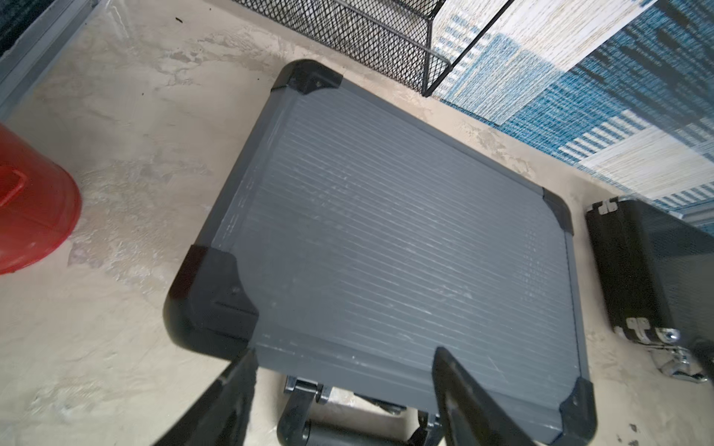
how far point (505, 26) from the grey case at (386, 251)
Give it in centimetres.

Approximately 35.1 centimetres

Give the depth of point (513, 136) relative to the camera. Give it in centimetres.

Approximately 47.4 centimetres

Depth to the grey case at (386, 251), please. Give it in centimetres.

Approximately 17.0 centimetres

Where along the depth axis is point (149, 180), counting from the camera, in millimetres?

Approximately 226 millimetres

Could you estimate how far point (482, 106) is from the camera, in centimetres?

Approximately 43.0 centimetres

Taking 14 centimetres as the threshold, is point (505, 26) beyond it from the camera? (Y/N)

Y

